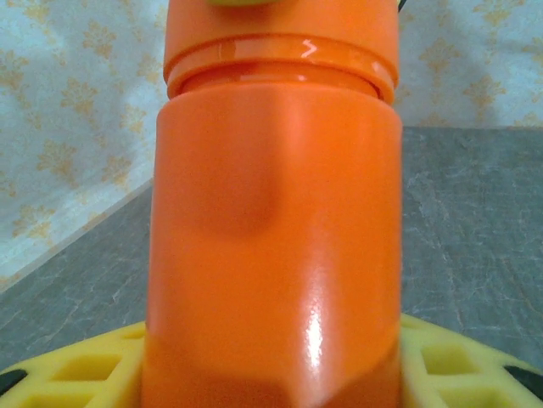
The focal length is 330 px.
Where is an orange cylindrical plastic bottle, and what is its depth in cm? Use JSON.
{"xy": [274, 310], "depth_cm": 5.1}
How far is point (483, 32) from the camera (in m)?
0.497
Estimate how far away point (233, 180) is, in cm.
5.2
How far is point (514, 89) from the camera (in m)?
0.517
